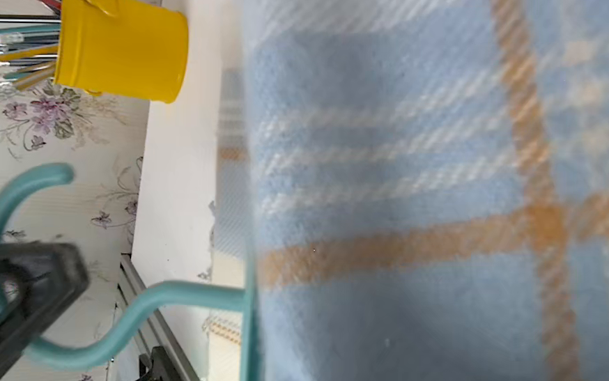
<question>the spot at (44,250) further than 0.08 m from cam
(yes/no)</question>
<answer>yes</answer>
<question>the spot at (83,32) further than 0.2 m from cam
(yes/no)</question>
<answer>yes</answer>
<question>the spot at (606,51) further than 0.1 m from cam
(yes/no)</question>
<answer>no</answer>
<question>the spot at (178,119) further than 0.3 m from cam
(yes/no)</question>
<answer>yes</answer>
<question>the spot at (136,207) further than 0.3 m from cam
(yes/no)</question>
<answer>yes</answer>
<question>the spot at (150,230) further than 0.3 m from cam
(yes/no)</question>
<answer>yes</answer>
